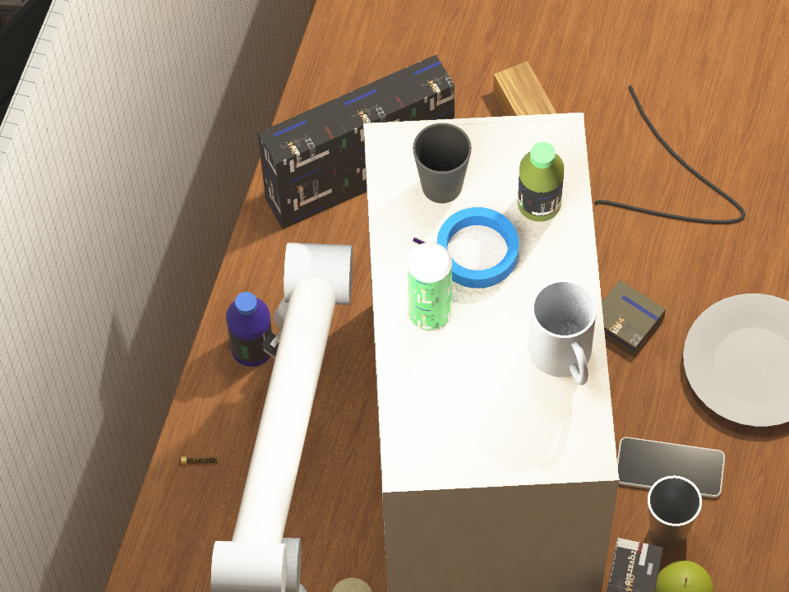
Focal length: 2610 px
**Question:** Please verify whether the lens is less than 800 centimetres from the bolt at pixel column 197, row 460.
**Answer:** yep

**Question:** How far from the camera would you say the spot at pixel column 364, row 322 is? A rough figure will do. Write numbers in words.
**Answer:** three hundred seventy-six centimetres

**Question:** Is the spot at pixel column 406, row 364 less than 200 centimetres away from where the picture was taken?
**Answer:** nope

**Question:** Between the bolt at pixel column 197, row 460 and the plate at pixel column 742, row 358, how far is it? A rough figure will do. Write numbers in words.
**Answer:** seventy-nine centimetres

